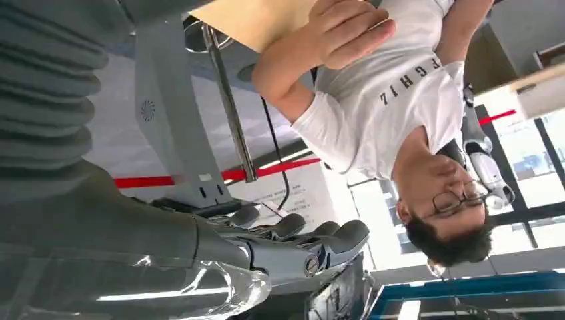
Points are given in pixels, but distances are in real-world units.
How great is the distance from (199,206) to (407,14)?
3.039ft

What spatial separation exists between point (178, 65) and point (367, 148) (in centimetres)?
98.0

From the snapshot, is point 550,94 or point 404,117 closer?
point 404,117

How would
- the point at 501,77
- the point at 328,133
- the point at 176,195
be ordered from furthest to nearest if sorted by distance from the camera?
the point at 501,77
the point at 176,195
the point at 328,133

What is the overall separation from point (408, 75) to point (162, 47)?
1.03m

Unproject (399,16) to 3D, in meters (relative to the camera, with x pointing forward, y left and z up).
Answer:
(0.728, -0.296, 0.371)

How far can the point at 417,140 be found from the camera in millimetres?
733

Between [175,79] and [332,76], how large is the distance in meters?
0.79

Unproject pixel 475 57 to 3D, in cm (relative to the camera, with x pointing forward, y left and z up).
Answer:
(223.2, -150.4, 81.6)

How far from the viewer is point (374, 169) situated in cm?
74.5

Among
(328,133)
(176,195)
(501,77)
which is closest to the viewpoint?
(328,133)

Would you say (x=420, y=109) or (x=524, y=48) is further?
(x=524, y=48)

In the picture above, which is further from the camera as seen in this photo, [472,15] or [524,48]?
[524,48]

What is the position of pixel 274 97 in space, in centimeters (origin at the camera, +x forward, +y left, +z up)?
(59.5, 1.7, 13.3)

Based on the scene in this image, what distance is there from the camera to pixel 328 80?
2.544 ft

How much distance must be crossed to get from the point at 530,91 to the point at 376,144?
2302 mm

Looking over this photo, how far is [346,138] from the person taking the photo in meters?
0.71

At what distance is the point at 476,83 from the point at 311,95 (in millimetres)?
2161

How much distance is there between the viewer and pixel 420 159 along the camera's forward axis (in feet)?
2.24

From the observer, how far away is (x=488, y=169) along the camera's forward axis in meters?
1.41

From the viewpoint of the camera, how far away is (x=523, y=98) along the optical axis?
225.1 cm

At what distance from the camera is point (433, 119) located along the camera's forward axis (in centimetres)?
75.9

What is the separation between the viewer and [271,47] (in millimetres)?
532
